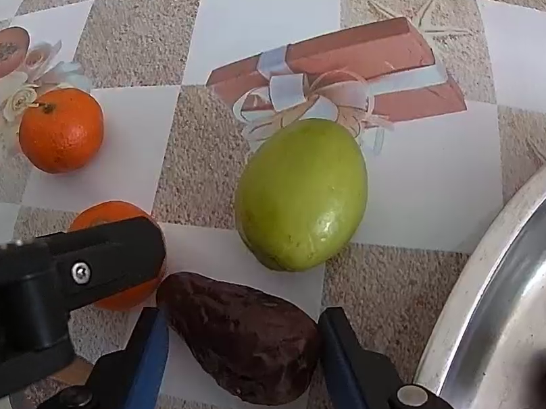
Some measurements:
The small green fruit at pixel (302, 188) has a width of 4 cm.
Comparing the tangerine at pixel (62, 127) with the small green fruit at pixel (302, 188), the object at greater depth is the tangerine.
